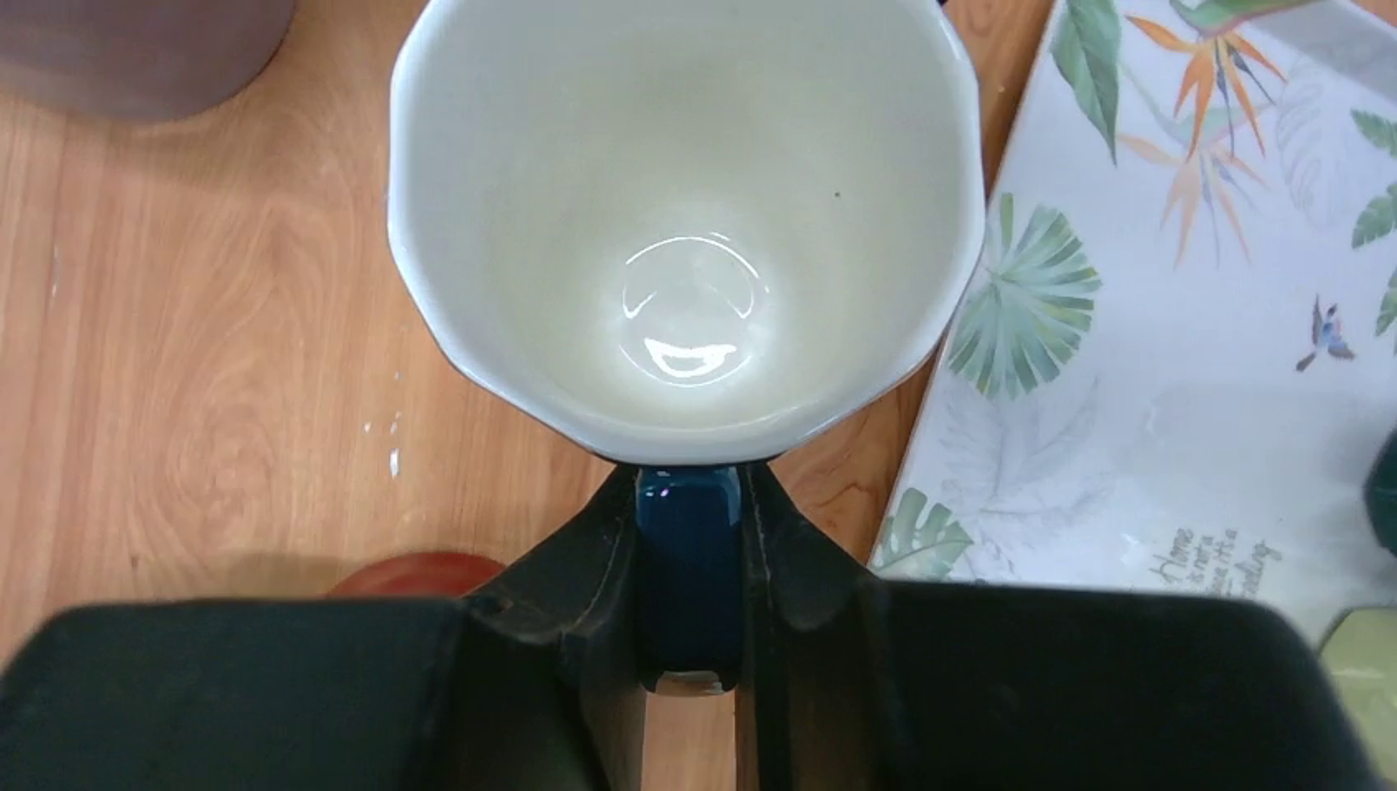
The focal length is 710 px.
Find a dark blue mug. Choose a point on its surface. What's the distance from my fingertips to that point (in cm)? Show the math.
Where the fingertips would meet: pixel (663, 477), depth ≈ 14.9 cm
Dark blue mug: pixel (686, 213), depth ≈ 13.6 cm
Ahead = object depth - fingertip depth = 13.6 - 14.9 = -1.3 cm
Right of the fingertips ≈ 0.5 cm
Down from the fingertips ≈ -5.2 cm
Distance = √(ahead² + right² + down²) = √((-1.3)² + 0.5² + (-5.2)²) = 5.4 cm
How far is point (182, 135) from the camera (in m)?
0.195
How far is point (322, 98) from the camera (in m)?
0.202
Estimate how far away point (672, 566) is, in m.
0.105
